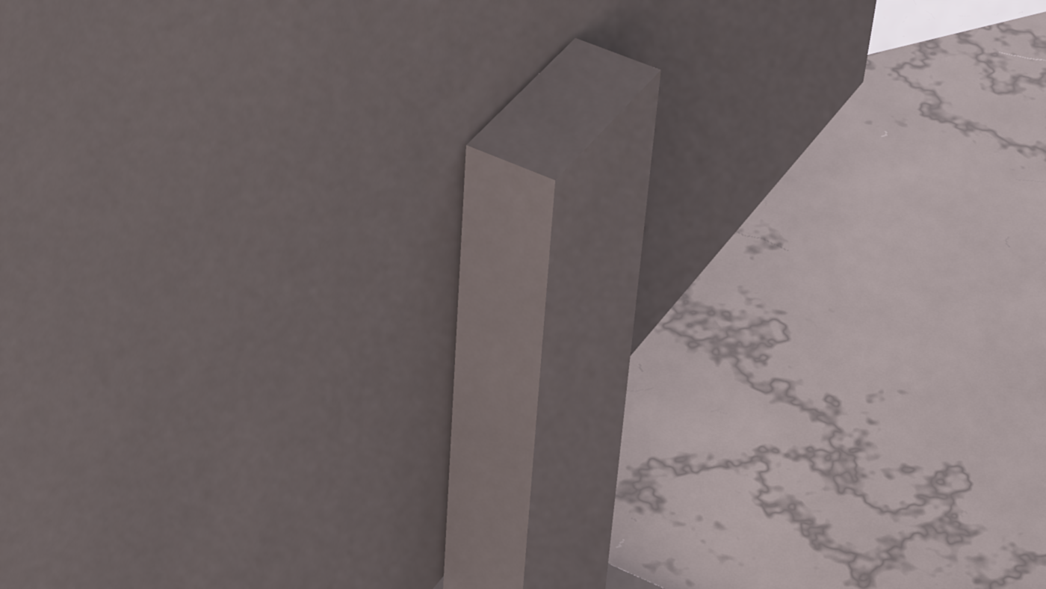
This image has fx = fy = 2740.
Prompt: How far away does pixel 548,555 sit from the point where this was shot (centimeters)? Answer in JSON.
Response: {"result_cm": 76.2}

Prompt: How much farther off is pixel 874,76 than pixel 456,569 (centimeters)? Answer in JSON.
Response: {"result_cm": 42.3}

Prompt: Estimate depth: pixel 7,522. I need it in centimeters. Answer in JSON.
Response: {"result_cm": 54.0}

